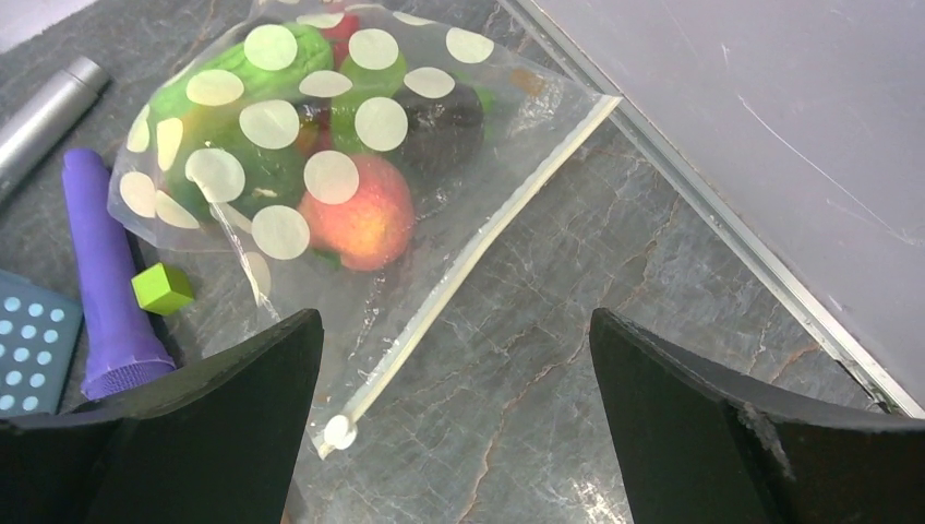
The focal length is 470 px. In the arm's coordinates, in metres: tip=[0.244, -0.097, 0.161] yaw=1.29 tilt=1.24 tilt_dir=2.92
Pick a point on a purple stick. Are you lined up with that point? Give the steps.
Purple stick: at (127, 359)
Spot straight below the gripper: (495, 373)
Error right in the picture ~ -0.219 m
Error up in the picture ~ 0.005 m
Picture right, in the arm's axes = (cos(yaw), sin(yaw)) = (cos(1.29), sin(1.29)) = (0.277, 0.961)
Picture up, in the arm's axes = (-sin(yaw), cos(yaw)) = (-0.961, 0.277)
Move = error right * picture right + error up * picture up = -0.219 * (0.277, 0.961) + 0.005 * (-0.961, 0.277) = (-0.065, -0.209) m
Goal = tip + move = (0.244, -0.097) + (-0.065, -0.209) = (0.179, -0.306) m
Length of the move = sqrt((-0.065)**2 + (-0.209)**2) = 0.219 m
Lined up (within 0.02 m)? 0.219 >= 0.02, so no
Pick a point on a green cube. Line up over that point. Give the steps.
Green cube: at (161, 286)
Spot straight below the gripper: (495, 373)
Error right in the picture ~ -0.223 m
Error up in the picture ~ 0.058 m
Picture right, in the arm's axes = (cos(yaw), sin(yaw)) = (cos(1.29), sin(1.29)) = (0.277, 0.961)
Picture up, in the arm's axes = (-sin(yaw), cos(yaw)) = (-0.961, 0.277)
Move = error right * picture right + error up * picture up = -0.223 * (0.277, 0.961) + 0.058 * (-0.961, 0.277) = (-0.118, -0.198) m
Goal = tip + move = (0.244, -0.097) + (-0.118, -0.198) = (0.126, -0.295) m
Length of the move = sqrt((-0.118)**2 + (-0.198)**2) = 0.230 m
Already lined up (within 0.02 m)? 0.230 >= 0.02, so no
